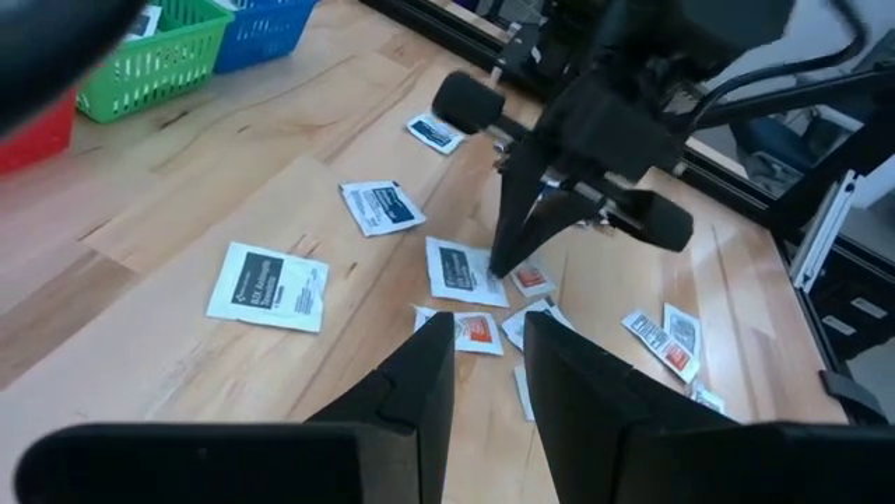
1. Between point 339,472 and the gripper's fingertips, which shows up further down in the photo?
point 339,472
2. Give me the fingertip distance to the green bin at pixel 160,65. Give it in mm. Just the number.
295
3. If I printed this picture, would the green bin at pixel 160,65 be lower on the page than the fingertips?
no
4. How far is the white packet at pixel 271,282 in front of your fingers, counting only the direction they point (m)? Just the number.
0.137
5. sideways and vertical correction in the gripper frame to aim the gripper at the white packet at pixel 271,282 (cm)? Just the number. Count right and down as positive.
-11.1, 4.5
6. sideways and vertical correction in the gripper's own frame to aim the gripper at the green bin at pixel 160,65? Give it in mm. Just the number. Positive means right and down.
-194, -72
